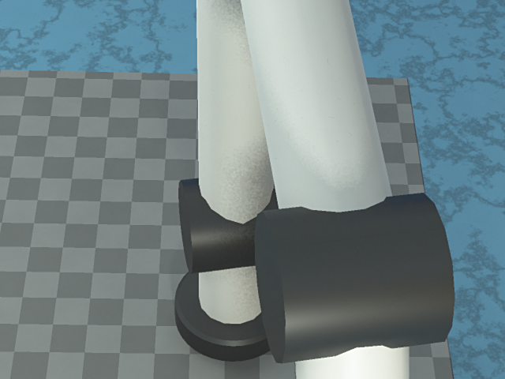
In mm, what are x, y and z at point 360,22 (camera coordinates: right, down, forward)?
(254, -393, 2897)

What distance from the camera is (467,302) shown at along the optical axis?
7.581 ft

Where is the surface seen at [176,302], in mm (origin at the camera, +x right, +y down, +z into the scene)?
(-82, 123, 1330)

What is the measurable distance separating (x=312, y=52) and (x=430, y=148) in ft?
6.04

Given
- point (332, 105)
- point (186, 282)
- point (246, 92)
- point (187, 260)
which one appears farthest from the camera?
point (186, 282)

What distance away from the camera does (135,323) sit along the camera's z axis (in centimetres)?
134.9

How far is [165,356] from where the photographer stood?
1.32 meters

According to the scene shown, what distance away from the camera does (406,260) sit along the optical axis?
73.1 centimetres

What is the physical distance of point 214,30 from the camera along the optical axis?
106.7 centimetres

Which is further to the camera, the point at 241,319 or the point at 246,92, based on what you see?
the point at 241,319

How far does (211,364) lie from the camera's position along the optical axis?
131.4 centimetres

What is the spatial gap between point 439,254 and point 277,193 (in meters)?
0.12

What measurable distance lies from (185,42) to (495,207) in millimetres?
817

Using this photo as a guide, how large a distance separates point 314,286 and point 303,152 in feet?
0.31

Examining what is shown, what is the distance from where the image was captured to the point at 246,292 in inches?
50.26

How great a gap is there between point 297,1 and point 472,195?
1.76 metres

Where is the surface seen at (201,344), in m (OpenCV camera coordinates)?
(-0.054, 0.165, 1.306)

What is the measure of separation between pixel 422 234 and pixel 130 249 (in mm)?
730

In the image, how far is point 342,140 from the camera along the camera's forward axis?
30.31 inches

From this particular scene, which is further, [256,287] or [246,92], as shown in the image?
[256,287]

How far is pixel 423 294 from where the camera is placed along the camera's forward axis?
73.2cm

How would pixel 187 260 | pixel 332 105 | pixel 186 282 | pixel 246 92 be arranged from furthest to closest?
pixel 186 282 → pixel 187 260 → pixel 246 92 → pixel 332 105

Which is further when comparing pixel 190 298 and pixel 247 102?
pixel 190 298
